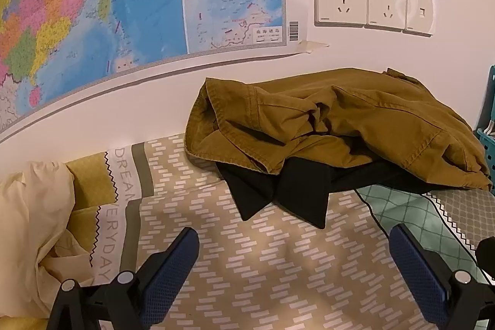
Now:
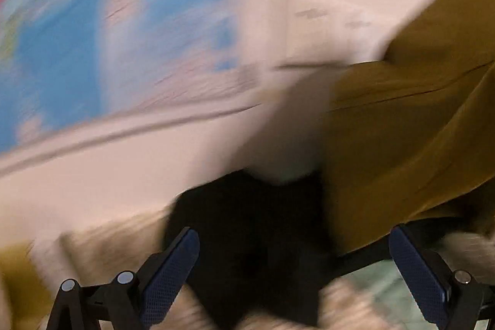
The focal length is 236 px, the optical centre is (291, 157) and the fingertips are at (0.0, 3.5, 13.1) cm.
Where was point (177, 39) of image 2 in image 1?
[238, 4]
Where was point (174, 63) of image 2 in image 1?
[235, 20]
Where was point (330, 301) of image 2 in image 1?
[337, 204]
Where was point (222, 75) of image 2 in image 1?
[273, 29]
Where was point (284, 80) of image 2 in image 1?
[324, 35]
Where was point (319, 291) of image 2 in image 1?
[329, 194]
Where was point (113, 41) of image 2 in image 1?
[188, 6]
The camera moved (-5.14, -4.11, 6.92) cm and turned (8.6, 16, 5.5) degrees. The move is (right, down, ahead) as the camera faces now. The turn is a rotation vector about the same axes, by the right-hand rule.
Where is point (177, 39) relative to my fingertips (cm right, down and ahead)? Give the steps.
In image 1: (238, 4)
Lens distortion: too large to triangulate
Estimated depth: about 17.2 cm
Right of the camera: about -10.0 cm
Down from the camera: about -10.4 cm
From the fingertips = (right, down, depth) - fingertips = (-10.0, -10.4, 17.2) - (0.0, 3.5, 13.1) = (-10.0, -13.9, 4.1) cm
Between the fingers? no
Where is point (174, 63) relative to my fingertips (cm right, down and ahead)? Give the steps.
In image 1: (235, 20)
Lens distortion: too large to triangulate
Estimated depth: about 18.0 cm
Right of the camera: about -10.4 cm
Down from the camera: about -8.4 cm
From the fingertips = (right, down, depth) - fingertips = (-10.4, -8.4, 18.0) - (0.0, 3.5, 13.1) = (-10.4, -11.9, 4.9) cm
Between the fingers? no
